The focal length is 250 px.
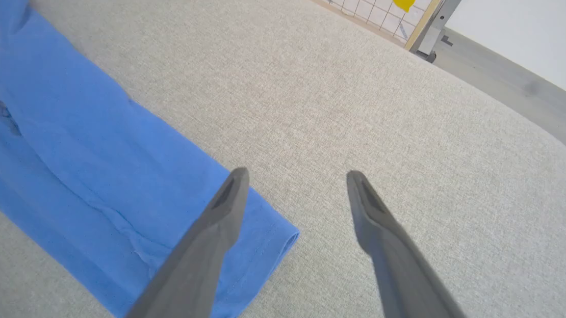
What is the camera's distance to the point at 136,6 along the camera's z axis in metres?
0.314

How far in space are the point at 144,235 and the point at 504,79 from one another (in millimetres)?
1177

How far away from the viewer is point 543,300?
209mm

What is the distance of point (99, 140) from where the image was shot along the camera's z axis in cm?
22.4

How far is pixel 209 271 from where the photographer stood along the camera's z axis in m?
0.068

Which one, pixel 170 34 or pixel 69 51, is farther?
pixel 170 34

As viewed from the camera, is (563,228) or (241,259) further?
(563,228)

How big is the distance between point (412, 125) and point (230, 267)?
233 mm

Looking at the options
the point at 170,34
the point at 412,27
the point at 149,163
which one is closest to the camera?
the point at 149,163

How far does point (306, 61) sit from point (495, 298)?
298 mm

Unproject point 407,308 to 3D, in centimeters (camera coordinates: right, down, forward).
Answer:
(2.9, 3.5, 5.8)

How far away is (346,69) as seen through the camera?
30.4cm

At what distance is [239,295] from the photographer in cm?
18.3

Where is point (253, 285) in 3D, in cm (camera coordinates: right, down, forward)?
(-2.2, 9.2, 18.6)

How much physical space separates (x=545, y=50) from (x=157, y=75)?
3.599 feet

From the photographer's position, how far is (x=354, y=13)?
2.718 ft

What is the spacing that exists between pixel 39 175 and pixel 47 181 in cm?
1.0

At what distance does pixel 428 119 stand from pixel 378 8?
664 mm

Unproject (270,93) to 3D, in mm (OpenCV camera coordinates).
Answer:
(-13, -71, 271)

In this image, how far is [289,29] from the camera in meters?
0.326

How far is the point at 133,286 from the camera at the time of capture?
0.191 m

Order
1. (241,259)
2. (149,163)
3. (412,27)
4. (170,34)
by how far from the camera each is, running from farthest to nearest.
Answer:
(412,27)
(170,34)
(149,163)
(241,259)

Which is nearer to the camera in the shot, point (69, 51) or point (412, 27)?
point (69, 51)
